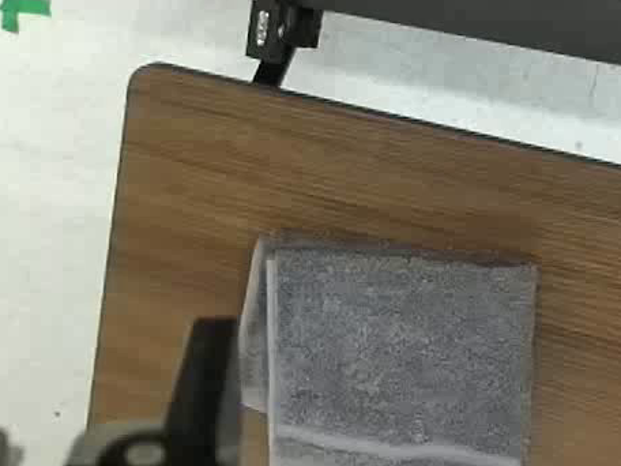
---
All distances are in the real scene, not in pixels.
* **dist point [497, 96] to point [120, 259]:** 29.5 in
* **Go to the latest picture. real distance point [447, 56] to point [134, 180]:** 28.6 in
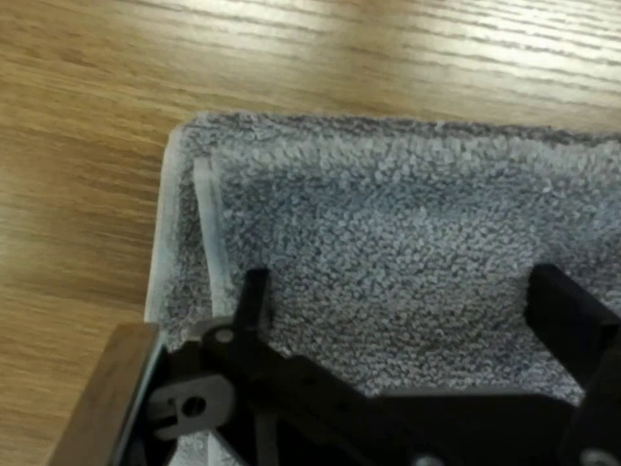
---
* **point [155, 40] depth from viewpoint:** 6.1 in
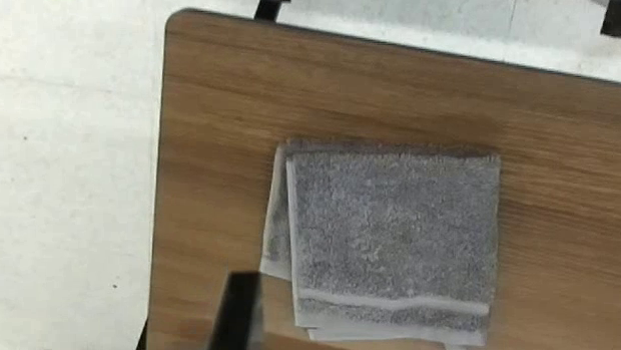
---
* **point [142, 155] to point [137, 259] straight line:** 9.8 in
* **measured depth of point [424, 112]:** 22.8 in
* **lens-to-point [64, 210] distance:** 63.1 in
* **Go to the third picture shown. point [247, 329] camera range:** 5.0 in
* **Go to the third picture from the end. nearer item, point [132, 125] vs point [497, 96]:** point [132, 125]
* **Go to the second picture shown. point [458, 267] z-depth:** 6.2 in
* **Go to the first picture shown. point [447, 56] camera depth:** 51.3 in
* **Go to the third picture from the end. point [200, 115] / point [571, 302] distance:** 10.4 in
